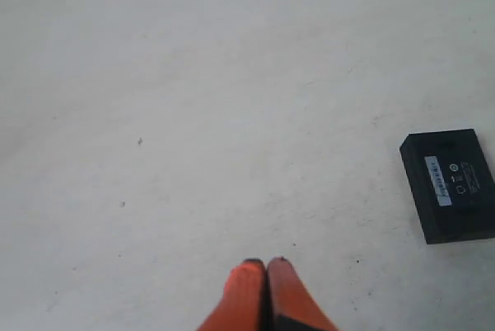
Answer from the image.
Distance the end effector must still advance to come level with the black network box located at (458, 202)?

0.17 metres

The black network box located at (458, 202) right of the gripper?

Yes

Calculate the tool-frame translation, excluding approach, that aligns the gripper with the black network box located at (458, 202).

Right by 0.14 metres, down by 0.05 metres

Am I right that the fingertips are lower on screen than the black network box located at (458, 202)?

Yes

